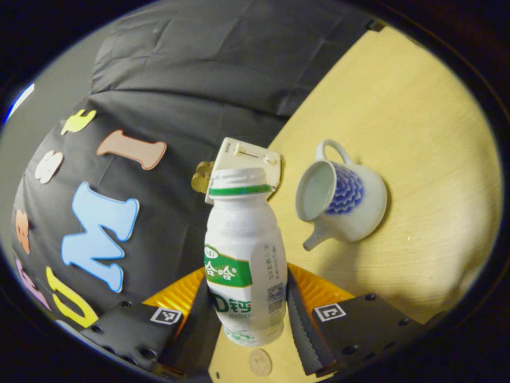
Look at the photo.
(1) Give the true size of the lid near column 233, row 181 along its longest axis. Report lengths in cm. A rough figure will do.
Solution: Looks like 3 cm.
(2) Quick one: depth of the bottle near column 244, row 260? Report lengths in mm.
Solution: Roughly 83 mm from the viewpoint.
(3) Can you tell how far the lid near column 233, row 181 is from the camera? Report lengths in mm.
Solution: I'd estimate 90 mm.
